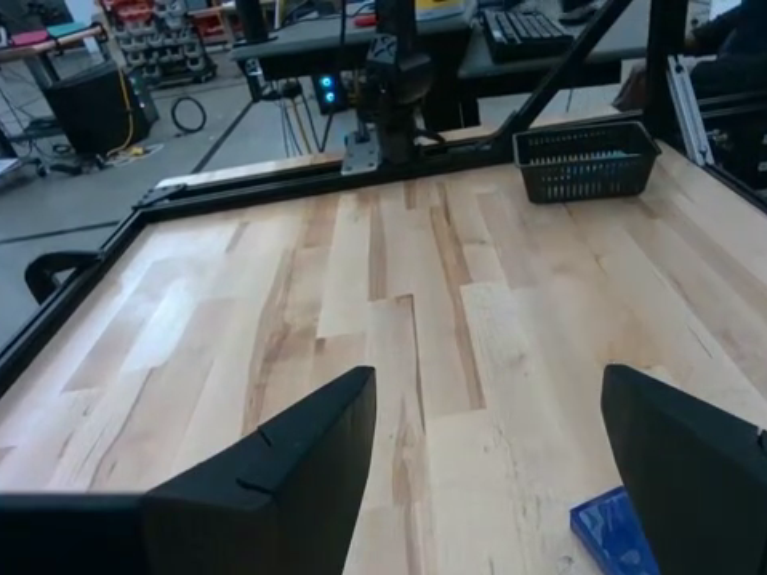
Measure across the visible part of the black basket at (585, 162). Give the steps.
Actual size ≈ 14.5 cm
Edge pixels: (520, 168), (656, 156)
Apparent size = sqrt((656 - 520)^2 + (168 - 156)^2) = 137 px
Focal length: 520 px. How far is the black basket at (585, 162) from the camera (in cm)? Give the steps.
Distance from the camera = focal length * actual size / apparent size = 520 * 14.5 / 137 = 55.0 cm
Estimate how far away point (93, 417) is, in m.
0.403
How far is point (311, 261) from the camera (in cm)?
55.9
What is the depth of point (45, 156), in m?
3.914
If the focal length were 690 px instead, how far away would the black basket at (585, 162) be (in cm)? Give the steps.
Distance from the camera = focal length * actual size / apparent size = 690 * 14.5 / 137 = 73.0 cm
